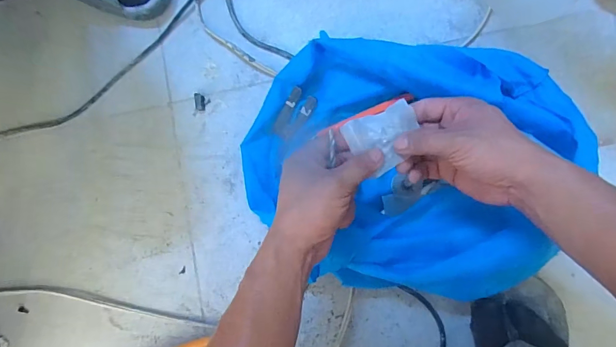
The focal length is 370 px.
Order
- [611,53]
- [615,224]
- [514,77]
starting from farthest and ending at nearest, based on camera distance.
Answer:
[611,53], [514,77], [615,224]

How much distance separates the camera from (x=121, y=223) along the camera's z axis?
560 mm

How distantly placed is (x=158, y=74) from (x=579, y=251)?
21.62 inches

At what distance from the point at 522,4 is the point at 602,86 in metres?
0.143

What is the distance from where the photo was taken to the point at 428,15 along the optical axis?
0.505 metres

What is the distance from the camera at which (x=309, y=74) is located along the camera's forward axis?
479mm

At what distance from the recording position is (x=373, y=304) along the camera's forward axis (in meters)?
0.500

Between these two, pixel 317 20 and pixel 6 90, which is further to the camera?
pixel 6 90

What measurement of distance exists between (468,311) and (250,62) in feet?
1.451

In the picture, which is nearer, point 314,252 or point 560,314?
point 314,252

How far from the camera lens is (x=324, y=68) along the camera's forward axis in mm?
479

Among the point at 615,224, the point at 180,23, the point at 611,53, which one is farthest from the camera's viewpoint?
the point at 180,23

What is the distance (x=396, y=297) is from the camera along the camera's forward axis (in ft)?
1.625

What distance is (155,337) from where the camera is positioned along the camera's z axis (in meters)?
0.546

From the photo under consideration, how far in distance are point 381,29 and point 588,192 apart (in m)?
0.333

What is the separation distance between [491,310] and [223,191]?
383mm

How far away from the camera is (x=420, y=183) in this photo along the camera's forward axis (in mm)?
486

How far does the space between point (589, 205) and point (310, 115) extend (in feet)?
1.047

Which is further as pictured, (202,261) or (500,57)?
(202,261)

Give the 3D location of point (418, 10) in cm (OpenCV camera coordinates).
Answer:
(14.9, -21.8, 50.7)

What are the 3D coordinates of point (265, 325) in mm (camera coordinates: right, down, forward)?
(-32, 115, 281)

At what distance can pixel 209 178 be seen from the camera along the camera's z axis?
54.1 centimetres

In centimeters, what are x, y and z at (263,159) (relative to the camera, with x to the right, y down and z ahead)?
(-5.8, -1.8, 48.8)
